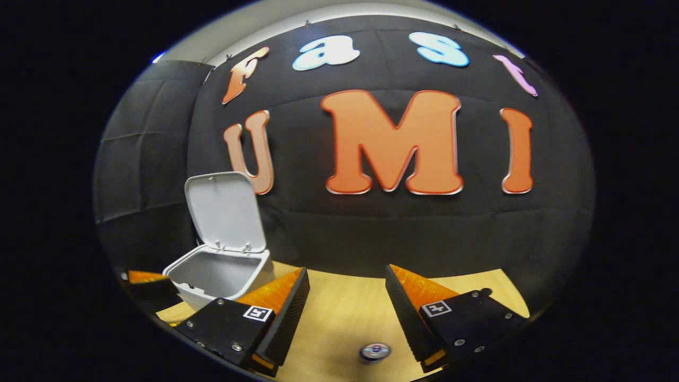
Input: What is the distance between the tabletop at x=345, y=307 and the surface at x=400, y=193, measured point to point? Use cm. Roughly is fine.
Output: About 41 cm, straight-line.
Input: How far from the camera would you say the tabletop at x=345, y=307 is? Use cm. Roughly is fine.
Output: Maybe 40 cm.
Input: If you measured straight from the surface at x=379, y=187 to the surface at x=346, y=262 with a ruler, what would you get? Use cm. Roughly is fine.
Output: Estimated: 31 cm.
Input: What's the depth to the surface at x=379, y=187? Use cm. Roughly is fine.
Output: Looks like 42 cm.
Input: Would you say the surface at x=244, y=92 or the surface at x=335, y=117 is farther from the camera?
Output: The surface at x=244, y=92 is further.
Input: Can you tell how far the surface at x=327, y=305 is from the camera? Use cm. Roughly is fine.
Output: It's about 41 cm away.
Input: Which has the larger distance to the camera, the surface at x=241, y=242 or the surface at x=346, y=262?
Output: It's the surface at x=346, y=262.
